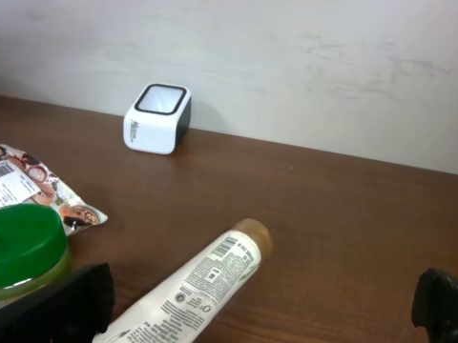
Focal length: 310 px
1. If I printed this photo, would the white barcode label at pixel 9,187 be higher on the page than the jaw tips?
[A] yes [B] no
A
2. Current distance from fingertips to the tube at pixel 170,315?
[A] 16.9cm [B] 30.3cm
A
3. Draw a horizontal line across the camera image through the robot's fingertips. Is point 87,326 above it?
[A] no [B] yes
A
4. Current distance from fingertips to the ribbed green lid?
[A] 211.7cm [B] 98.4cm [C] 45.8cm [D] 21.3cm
D
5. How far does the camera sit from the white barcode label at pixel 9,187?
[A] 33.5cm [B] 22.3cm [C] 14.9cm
A
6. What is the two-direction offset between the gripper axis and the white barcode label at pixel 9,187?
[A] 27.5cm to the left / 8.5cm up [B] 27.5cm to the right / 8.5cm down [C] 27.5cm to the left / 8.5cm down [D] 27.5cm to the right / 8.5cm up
C
